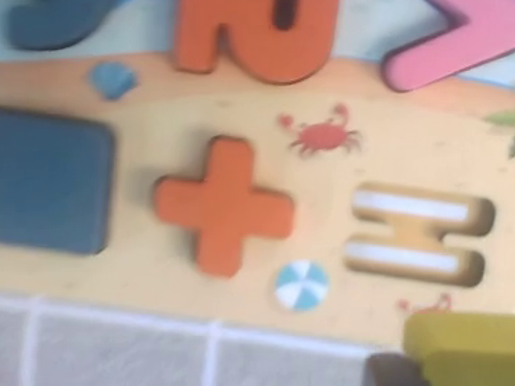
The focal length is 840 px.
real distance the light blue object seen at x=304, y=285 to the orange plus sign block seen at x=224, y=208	1.2 inches
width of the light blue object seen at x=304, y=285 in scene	0.5 inches
